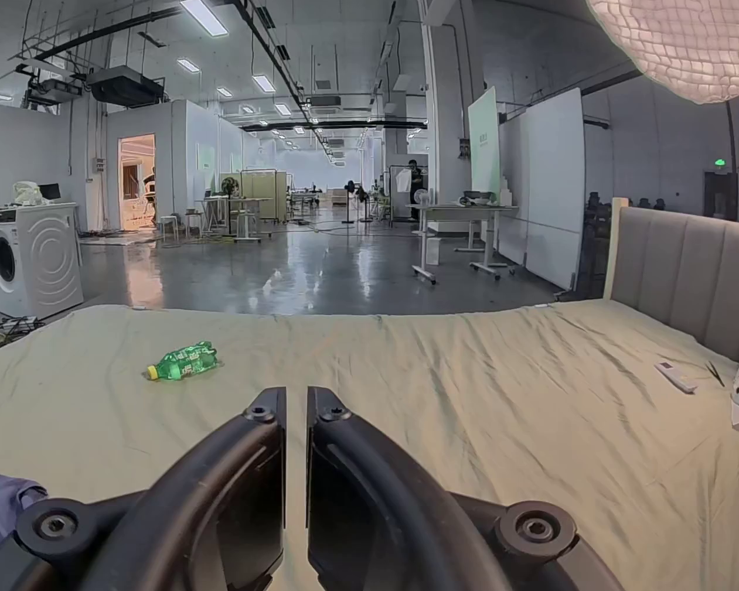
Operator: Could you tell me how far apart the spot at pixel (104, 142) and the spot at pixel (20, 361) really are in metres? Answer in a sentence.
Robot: Taking depth into account, the spot at pixel (104, 142) and the spot at pixel (20, 361) are 7.7 m apart.
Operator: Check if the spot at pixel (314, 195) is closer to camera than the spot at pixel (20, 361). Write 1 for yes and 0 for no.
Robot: 0
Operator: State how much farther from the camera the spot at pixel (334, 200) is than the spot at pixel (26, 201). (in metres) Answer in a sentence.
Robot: From the camera, the spot at pixel (334, 200) is more distant than the spot at pixel (26, 201) by 5.4 m.
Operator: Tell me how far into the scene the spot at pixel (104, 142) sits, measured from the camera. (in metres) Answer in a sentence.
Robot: The depth of the spot at pixel (104, 142) is 5.2 m.
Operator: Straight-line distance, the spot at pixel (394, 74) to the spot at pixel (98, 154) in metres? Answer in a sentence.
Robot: A straight line from the spot at pixel (394, 74) to the spot at pixel (98, 154) would be 7.0 m long.
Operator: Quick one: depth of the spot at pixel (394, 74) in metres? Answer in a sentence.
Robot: The depth of the spot at pixel (394, 74) is 6.4 m.
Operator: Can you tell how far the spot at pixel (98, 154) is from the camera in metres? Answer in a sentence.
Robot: The distance between the camera and the spot at pixel (98, 154) comes out to 5.1 m.
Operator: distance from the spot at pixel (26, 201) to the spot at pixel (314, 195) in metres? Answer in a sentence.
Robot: The estimated distance from the spot at pixel (314, 195) to the spot at pixel (26, 201) is 5.6 m.
